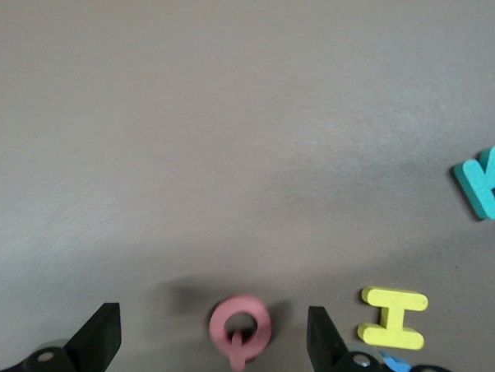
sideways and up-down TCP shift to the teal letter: 14 cm right; 7 cm up
